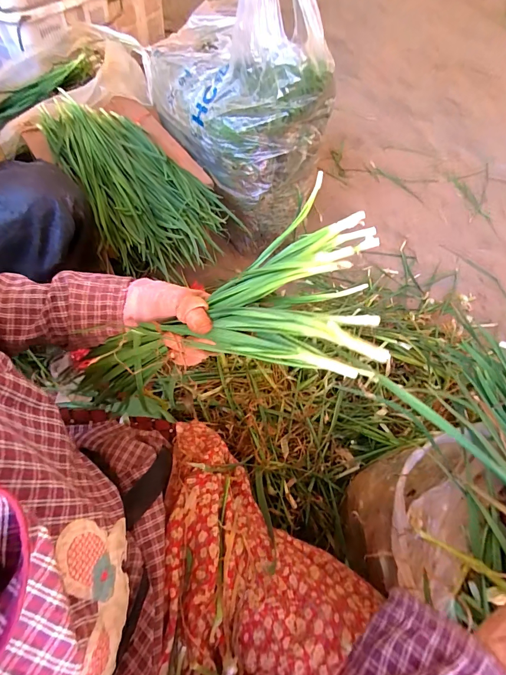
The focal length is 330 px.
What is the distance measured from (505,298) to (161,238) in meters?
1.11

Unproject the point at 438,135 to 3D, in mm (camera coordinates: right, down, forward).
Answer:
(871, -949, 1546)

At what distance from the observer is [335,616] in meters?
0.34

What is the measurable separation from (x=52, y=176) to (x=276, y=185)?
52.2 centimetres

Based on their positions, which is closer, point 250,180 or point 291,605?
point 291,605

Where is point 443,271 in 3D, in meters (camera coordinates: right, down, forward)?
(0.640, -0.221, 1.108)

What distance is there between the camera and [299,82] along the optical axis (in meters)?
0.66

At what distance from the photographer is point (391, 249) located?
1.15 meters

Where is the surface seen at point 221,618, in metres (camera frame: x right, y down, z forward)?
(-0.032, 0.284, 0.333)

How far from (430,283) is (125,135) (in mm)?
977

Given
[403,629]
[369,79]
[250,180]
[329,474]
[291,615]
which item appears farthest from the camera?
[369,79]

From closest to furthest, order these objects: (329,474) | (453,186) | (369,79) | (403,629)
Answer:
(403,629), (329,474), (453,186), (369,79)

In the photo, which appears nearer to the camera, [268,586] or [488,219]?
[268,586]

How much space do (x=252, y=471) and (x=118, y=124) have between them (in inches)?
34.90

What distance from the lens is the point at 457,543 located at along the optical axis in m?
0.31

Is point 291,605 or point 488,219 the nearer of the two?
point 291,605

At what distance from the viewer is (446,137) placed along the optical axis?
1540mm

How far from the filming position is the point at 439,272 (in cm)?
110.3

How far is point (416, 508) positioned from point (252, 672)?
230 millimetres

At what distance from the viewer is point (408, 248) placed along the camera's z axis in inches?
45.24

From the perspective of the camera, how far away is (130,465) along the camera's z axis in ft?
1.32

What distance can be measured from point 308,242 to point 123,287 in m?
0.20

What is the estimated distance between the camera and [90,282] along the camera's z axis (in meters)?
0.36
